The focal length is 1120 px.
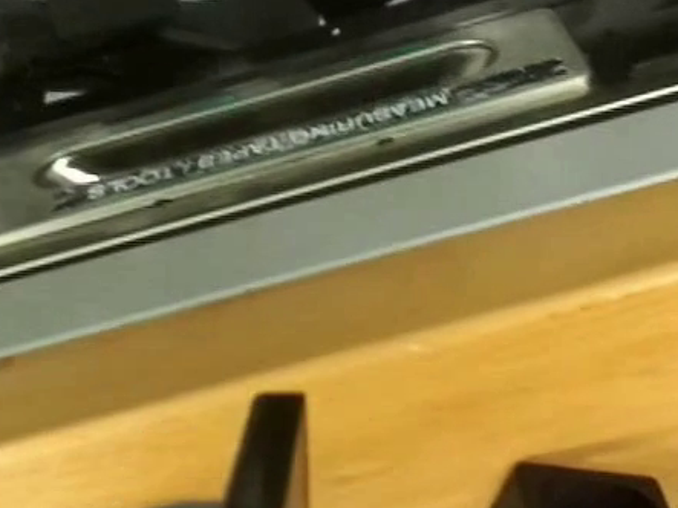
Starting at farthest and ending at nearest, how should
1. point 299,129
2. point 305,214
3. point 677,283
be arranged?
point 299,129, point 305,214, point 677,283

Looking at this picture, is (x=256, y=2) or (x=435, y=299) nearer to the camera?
(x=435, y=299)

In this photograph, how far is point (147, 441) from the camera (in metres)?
0.280

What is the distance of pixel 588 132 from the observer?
0.320 meters

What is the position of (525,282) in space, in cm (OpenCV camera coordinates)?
(4.7, 0.7, 27.6)

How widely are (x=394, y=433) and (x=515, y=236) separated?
0.197ft

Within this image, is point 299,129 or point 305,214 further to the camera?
point 299,129

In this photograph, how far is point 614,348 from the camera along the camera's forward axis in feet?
0.916

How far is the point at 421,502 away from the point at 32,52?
0.258m

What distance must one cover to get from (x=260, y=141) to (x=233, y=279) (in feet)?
0.214

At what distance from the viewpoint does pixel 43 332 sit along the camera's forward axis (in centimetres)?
31.1

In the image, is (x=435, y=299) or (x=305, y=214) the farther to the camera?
(x=305, y=214)

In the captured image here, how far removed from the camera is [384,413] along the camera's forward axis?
283 mm

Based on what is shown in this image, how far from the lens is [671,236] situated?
0.276 m

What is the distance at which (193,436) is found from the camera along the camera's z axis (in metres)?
0.280

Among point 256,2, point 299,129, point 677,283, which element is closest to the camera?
point 677,283

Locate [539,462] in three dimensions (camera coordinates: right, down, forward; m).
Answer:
(0.054, 0.057, 0.300)

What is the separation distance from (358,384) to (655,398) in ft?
0.263

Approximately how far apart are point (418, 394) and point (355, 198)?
6.9 cm

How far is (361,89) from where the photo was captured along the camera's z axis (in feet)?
1.213

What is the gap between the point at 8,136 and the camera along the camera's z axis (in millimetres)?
414

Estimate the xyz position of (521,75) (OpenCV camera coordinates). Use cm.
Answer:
(5.7, -5.5, 34.6)

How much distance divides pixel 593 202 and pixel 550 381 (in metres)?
0.050
